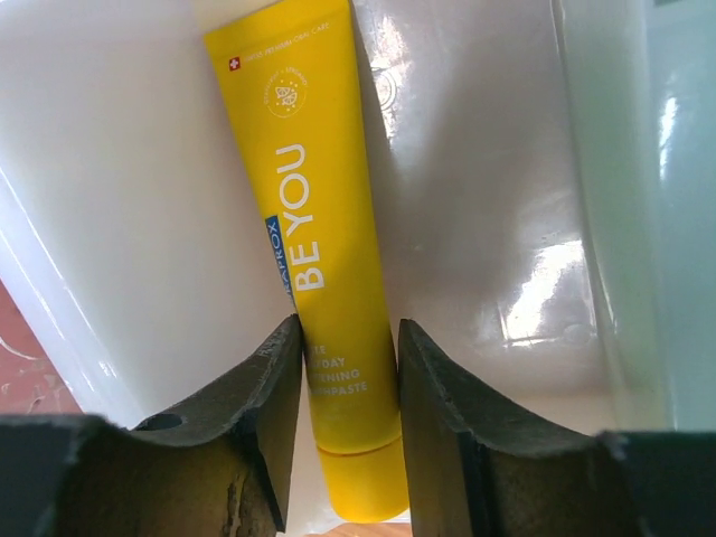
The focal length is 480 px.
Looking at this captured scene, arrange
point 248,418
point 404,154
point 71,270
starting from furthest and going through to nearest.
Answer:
1. point 404,154
2. point 71,270
3. point 248,418

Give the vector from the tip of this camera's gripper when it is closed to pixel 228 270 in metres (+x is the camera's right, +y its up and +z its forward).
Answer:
(-0.035, 0.018, -0.011)

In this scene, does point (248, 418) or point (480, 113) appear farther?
point (480, 113)

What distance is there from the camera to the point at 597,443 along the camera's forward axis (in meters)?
0.037

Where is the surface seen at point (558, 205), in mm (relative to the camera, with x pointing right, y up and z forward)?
(57, 18, 138)

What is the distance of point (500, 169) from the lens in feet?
0.455

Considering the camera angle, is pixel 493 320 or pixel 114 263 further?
pixel 493 320

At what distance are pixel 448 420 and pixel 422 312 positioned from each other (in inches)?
3.56

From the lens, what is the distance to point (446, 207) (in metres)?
0.148

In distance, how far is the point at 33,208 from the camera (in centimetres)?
9.2

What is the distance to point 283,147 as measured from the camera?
12.7 cm

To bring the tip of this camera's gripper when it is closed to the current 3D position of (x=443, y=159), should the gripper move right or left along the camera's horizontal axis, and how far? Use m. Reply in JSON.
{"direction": "right", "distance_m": 0.027}

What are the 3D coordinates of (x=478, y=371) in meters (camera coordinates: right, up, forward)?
(0.042, -0.037, 0.170)

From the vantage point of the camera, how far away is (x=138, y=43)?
0.381ft

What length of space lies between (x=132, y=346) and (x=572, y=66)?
12.5 centimetres

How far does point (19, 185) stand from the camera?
0.297 ft

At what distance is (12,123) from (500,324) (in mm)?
140

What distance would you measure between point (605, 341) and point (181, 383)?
4.93 inches

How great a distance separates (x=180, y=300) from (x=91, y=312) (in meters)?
0.023

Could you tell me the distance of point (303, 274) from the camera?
12.7 cm

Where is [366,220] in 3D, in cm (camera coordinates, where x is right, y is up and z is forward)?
(0.2, 1.3, 13.1)

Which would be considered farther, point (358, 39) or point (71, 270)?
point (358, 39)

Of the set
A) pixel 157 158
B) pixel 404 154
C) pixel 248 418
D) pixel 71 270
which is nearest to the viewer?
pixel 248 418

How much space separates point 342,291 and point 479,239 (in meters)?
0.050

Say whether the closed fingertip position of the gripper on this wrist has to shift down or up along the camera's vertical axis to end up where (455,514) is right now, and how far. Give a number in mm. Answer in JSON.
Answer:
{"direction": "down", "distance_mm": 17}

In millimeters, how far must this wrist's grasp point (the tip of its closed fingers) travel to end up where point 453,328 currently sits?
38

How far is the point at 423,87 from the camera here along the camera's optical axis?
0.135 m
